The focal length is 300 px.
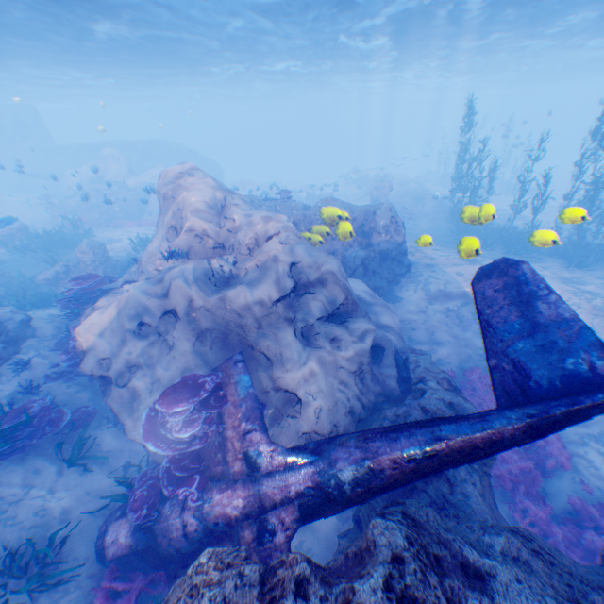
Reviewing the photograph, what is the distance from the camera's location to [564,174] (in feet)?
148

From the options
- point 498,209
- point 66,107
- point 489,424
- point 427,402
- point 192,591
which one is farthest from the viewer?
point 66,107

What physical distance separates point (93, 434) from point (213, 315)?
5.00 meters

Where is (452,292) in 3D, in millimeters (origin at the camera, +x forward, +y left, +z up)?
(12844, -6402, 421)

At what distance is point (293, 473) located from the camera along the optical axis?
15.4 ft

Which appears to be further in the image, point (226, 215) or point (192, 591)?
point (226, 215)

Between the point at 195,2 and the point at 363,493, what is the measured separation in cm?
2224

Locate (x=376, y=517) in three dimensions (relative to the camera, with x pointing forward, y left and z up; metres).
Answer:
(3.73, -0.92, -2.67)

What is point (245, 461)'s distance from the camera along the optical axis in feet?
17.1

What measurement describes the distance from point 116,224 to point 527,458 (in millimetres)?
28744

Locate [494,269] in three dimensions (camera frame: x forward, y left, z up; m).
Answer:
(5.48, -3.50, 0.59)

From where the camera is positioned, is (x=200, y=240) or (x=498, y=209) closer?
(x=200, y=240)

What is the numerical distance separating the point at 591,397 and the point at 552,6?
2611cm

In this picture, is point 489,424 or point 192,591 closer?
point 192,591

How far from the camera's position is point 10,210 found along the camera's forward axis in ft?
89.0

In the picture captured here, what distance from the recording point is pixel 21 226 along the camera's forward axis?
64.3 ft

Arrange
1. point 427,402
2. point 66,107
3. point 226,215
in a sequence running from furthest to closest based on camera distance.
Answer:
1. point 66,107
2. point 226,215
3. point 427,402

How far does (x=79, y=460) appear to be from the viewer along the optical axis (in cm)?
771

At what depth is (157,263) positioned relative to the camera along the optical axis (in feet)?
36.7

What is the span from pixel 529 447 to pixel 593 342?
6646mm

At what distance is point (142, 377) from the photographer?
752 centimetres

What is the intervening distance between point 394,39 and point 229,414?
96.7ft

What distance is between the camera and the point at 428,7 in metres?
17.3
